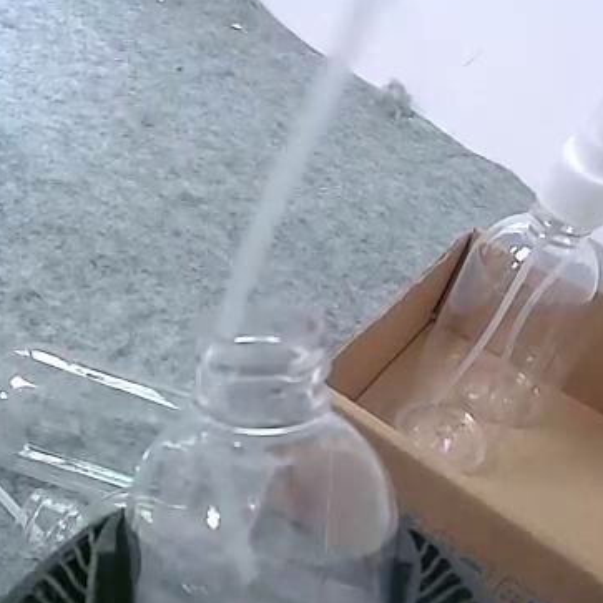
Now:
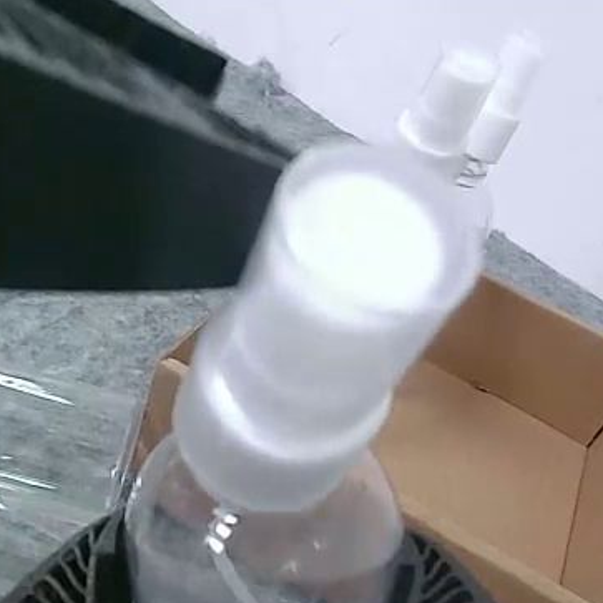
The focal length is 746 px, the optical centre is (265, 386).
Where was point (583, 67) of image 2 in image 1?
out of view
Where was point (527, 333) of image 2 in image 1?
out of view
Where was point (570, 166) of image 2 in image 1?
out of view
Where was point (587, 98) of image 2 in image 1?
out of view
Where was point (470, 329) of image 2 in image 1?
out of view
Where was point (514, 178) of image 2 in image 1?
out of view
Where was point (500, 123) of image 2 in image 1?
out of view
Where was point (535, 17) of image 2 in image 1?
out of view
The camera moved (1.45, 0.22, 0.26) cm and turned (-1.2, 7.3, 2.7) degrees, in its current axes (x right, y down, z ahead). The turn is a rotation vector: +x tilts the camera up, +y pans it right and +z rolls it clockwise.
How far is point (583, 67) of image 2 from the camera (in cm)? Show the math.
In image 1: out of view, so can't triangulate
Depth ≈ 42.5 cm
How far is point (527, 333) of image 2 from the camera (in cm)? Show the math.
In image 1: out of view, so can't triangulate
Depth ≈ 32.8 cm
